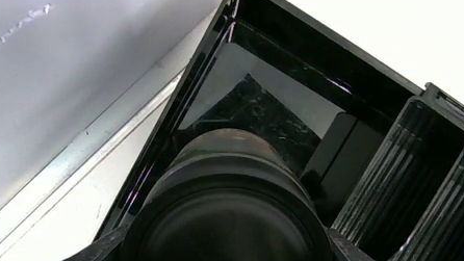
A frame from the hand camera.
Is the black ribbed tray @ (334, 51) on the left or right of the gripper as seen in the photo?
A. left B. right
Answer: B
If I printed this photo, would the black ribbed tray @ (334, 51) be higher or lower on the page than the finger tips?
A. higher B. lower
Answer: A
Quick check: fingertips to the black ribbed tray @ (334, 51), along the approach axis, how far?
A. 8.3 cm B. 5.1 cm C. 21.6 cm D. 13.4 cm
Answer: A
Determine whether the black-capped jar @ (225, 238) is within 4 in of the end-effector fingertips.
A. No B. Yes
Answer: B
